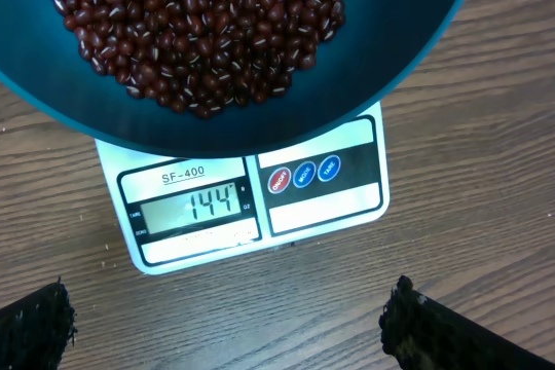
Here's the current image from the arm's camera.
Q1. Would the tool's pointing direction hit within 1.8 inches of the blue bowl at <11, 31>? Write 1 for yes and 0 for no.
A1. 0

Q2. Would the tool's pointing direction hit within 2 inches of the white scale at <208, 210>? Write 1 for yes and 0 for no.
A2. 1

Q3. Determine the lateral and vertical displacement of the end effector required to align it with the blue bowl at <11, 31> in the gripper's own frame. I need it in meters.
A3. left by 0.073 meters and up by 0.070 meters

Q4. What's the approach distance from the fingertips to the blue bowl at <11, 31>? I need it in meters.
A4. 0.049 meters

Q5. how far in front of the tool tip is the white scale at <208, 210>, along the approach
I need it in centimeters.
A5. 8.9 centimeters

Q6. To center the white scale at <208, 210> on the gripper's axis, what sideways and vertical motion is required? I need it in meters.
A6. left by 0.015 meters and down by 0.021 meters

